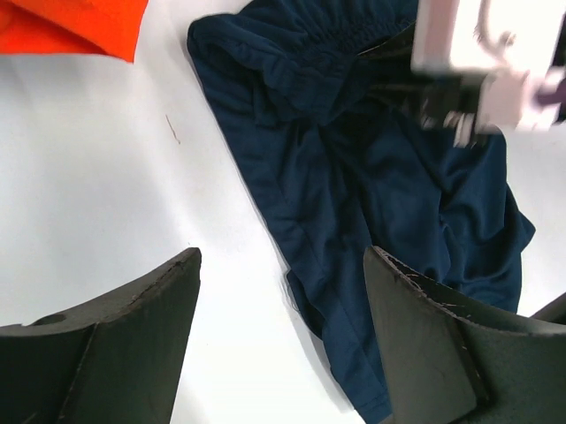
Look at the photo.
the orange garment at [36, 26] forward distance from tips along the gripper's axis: 9 centimetres
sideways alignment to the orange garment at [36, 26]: left: 12 centimetres
